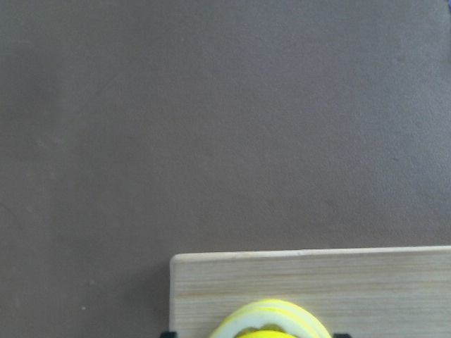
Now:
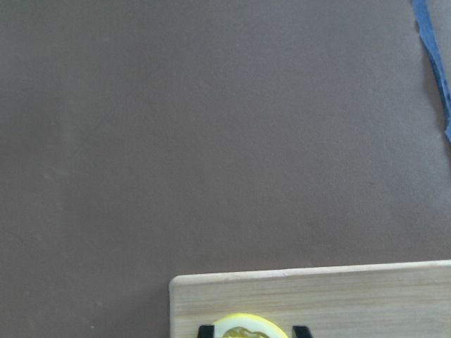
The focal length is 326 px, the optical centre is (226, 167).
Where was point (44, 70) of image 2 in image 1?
[43, 33]
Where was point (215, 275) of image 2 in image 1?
[221, 253]
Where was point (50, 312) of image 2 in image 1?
[38, 290]
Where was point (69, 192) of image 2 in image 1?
[64, 162]
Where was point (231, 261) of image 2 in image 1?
[239, 240]
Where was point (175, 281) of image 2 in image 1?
[176, 258]
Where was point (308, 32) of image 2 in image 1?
out of view
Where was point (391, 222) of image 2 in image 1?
[418, 201]
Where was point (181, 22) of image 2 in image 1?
out of view
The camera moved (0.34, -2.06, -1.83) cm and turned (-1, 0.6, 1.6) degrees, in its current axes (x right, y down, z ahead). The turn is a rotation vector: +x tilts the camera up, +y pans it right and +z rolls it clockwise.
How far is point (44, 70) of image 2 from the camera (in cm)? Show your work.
Match in image 1: (43, 33)
Lens distortion: small
Corrected for the turn = (43, 33) rotated by (1, -0.6, -1.6) degrees = (33, 31)
Shift in y = 31 - 70 = -39 px
Pixels from centre = 31 - 167 = -136 px
Depth = (focal length * move down - pixels from centre * move ahead) / shift = (326 * (-2.06) - (-136) * (-1.83)) / (-39) = (-671.56 - 248.88) / (-39) = -920.44 / (-39) = 23.6 cm
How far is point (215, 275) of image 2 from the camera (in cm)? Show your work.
Match in image 1: (221, 253)
Lens distortion: small
Corrected for the turn = (221, 253) rotated by (1, -0.6, -1.6) degrees = (220, 247)
Shift in y = 247 - 275 = -28 px
Pixels from centre = 247 - 167 = 80 px
Depth = (focal length * move down - pixels from centre * move ahead) / shift = (326 * (-2.06) - 80 * (-1.83)) / (-28) = (-671.56 - (-146.4)) / (-28) = -525.16 / (-28) = 18.8 cm
